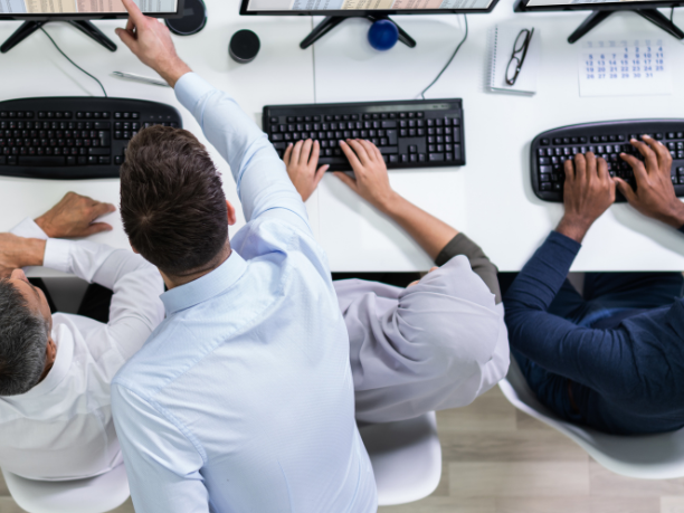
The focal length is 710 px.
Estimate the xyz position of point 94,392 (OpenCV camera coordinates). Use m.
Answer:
(-0.53, 0.29, 1.46)

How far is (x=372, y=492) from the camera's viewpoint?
163cm

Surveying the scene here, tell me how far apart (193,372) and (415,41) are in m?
1.09

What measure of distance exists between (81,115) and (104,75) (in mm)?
128

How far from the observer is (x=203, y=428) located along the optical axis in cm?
121

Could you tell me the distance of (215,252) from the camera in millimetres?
1194

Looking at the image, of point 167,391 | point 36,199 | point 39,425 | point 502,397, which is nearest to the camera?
point 167,391

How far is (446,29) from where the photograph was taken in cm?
187

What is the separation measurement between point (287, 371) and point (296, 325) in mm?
82

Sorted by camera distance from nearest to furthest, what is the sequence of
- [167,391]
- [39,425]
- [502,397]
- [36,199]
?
[167,391] < [39,425] < [36,199] < [502,397]

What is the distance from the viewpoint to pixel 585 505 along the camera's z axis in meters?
2.53

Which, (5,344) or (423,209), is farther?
(423,209)

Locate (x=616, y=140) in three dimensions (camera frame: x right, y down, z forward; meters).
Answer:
(0.67, -0.29, 1.89)

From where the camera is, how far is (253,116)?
177 centimetres

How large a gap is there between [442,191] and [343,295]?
363 mm

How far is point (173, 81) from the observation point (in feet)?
5.27

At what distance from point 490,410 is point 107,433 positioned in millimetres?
1408

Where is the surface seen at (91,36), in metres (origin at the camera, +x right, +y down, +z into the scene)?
(-0.63, -0.56, 1.70)

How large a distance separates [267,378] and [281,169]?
450mm

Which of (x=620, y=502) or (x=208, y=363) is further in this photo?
(x=620, y=502)

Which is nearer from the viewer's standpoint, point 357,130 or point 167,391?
point 167,391

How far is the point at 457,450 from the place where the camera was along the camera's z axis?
2475 mm

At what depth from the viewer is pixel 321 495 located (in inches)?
53.8
